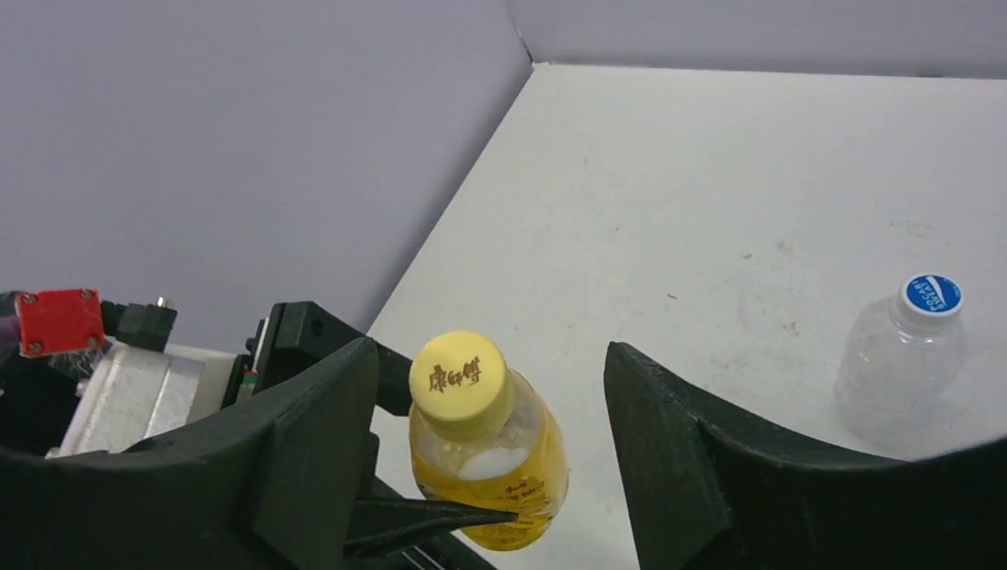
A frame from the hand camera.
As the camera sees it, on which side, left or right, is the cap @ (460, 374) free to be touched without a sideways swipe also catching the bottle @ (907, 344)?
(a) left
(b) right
a
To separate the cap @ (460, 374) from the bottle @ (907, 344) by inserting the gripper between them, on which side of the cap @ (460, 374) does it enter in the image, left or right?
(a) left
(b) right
b
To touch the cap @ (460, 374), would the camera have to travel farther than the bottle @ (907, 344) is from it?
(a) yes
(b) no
b
